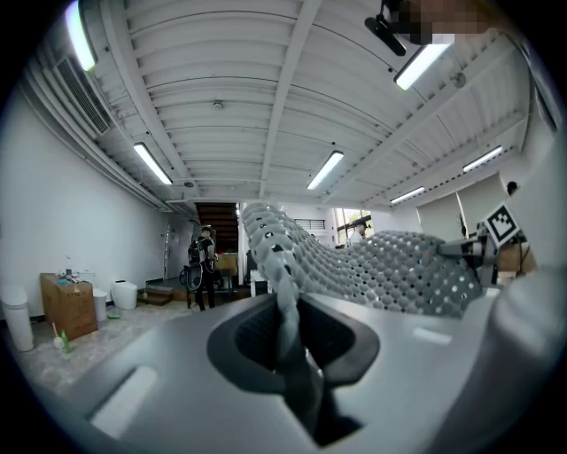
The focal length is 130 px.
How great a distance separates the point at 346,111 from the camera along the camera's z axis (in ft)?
4.42

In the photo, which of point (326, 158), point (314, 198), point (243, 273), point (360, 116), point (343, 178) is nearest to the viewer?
point (360, 116)

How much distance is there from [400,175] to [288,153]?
2.91m

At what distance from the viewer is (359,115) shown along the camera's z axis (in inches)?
54.64

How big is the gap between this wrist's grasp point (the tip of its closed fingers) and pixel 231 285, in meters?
3.30

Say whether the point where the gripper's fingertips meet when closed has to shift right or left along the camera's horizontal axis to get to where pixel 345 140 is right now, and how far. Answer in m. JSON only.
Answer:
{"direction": "right", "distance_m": 0.946}

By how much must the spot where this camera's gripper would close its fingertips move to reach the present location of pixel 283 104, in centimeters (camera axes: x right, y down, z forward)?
(-5.8, -140.7, 106.7)

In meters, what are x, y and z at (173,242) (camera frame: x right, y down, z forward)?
(-3.766, 0.536, 3.606)

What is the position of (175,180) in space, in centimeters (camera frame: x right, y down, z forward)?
(-224.1, -92.1, 215.0)

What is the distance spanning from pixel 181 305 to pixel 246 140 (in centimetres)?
346.0

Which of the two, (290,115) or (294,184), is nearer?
(290,115)

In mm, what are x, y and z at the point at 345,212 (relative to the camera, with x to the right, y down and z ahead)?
(2468, -599, 5472)

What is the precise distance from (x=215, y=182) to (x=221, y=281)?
94.77 inches

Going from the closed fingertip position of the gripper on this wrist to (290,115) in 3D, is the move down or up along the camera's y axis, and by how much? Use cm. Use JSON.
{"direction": "up", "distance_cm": 150.1}

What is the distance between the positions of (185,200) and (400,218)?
6770 mm

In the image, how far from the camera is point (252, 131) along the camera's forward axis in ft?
5.48

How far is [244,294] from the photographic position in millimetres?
2848

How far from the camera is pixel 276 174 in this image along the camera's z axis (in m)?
2.79

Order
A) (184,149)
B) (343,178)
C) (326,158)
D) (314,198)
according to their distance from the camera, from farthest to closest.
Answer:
(314,198) → (343,178) → (326,158) → (184,149)

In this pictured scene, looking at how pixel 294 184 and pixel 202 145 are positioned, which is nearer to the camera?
pixel 202 145

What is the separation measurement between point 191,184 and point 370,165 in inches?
134.18

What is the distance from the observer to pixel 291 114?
1444mm

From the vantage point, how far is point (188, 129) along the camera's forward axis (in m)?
1.38

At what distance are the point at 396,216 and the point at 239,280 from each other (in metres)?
5.58

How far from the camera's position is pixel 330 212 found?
5.81 meters

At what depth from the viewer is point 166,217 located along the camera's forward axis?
337.1 cm

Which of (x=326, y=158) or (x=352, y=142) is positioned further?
(x=326, y=158)
